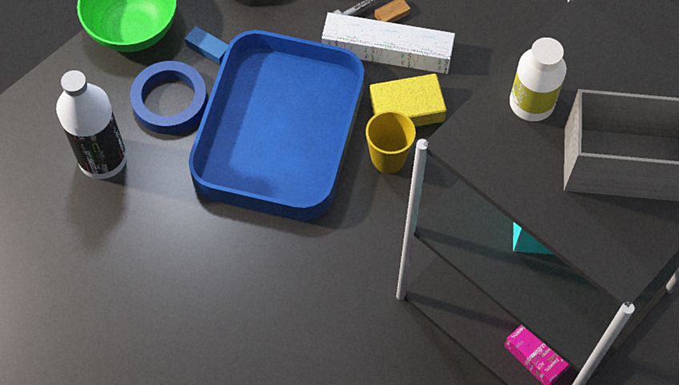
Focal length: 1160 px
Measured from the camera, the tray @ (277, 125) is 5.4 ft away.
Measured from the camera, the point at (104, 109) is 4.9 ft away.
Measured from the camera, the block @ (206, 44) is 5.5 ft away.
